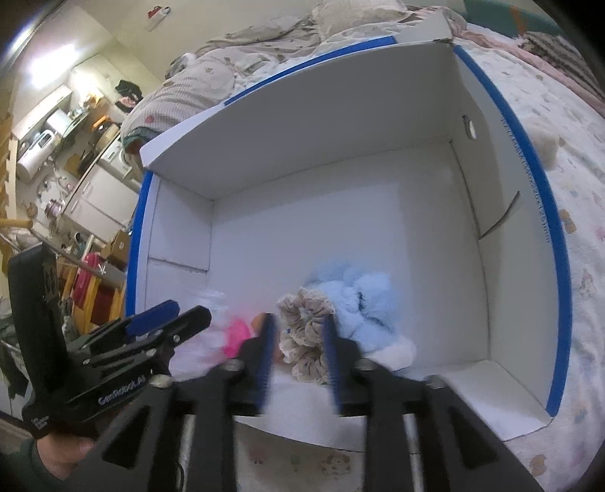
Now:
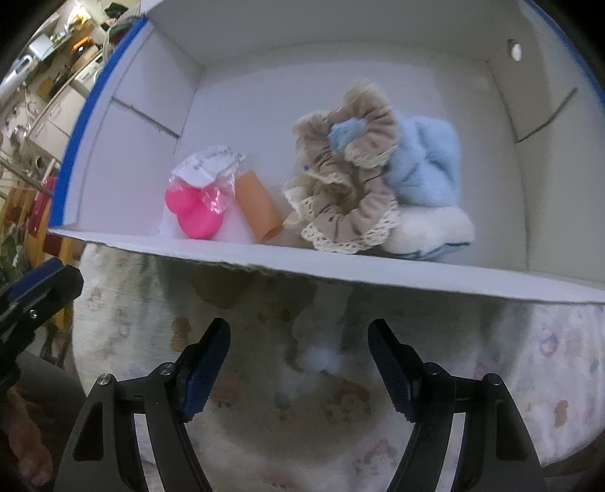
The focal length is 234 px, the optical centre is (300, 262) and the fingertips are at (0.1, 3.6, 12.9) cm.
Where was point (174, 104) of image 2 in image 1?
[196, 245]
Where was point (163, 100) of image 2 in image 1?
[187, 245]
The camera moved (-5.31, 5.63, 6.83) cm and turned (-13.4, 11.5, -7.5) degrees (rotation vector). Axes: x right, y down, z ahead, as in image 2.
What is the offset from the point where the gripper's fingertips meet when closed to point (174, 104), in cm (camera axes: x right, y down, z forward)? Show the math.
In image 1: (196, 245)
Lens distortion: too large to triangulate
Depth ≈ 17.3 cm
Right of the camera ≈ -13.0 cm
Down from the camera ≈ -16.3 cm
From the fingertips = (right, down, depth) - fingertips = (-13.0, -16.3, 17.3) - (0.1, 3.6, 12.9) = (-13.1, -19.9, 4.4) cm
Would the fingertips close on that exact spot? no
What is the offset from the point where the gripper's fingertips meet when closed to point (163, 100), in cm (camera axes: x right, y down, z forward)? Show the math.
In image 1: (187, 245)
Lens distortion: too large to triangulate
Depth ≈ 15.7 cm
Right of the camera ≈ -13.5 cm
Down from the camera ≈ -15.9 cm
From the fingertips = (right, down, depth) - fingertips = (-13.5, -15.9, 15.7) - (0.1, 3.6, 12.9) = (-13.6, -19.5, 2.8) cm
Would the fingertips close on that exact spot? no
